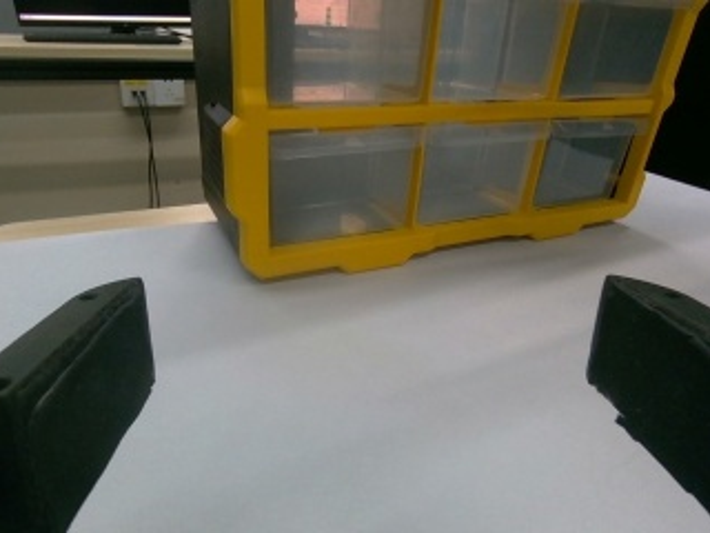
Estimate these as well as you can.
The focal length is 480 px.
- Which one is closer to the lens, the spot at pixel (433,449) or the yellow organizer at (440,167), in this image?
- Between the spot at pixel (433,449) and the yellow organizer at (440,167), the one closer to the camera is the spot at pixel (433,449).
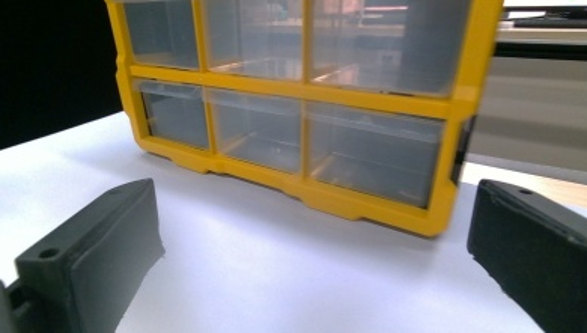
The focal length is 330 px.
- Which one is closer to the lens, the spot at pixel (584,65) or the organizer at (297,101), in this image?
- Between the spot at pixel (584,65) and the organizer at (297,101), the one closer to the camera is the organizer at (297,101).
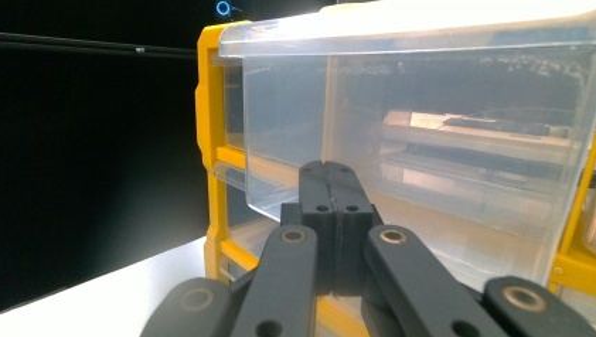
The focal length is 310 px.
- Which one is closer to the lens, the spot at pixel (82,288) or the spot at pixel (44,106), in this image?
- Between the spot at pixel (82,288) and the spot at pixel (44,106), the one closer to the camera is the spot at pixel (82,288).
